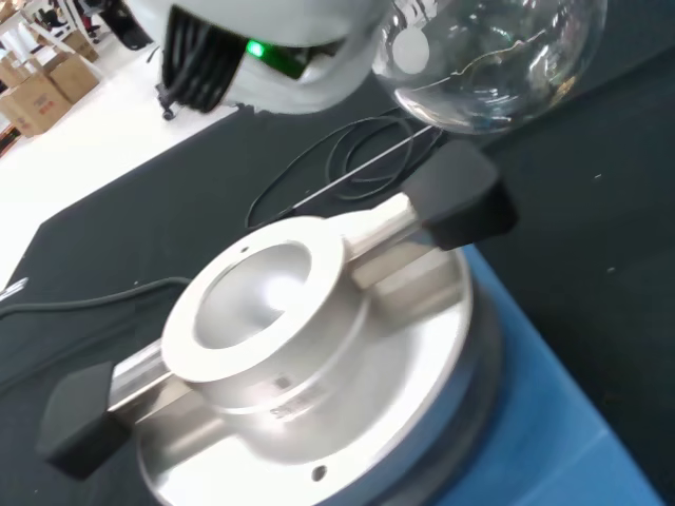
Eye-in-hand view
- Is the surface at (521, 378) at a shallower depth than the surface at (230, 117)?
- yes
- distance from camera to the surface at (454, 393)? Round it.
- 20cm
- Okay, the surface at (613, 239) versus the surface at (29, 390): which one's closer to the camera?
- the surface at (613, 239)
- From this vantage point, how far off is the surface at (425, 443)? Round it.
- 20cm
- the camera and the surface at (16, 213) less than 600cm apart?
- yes
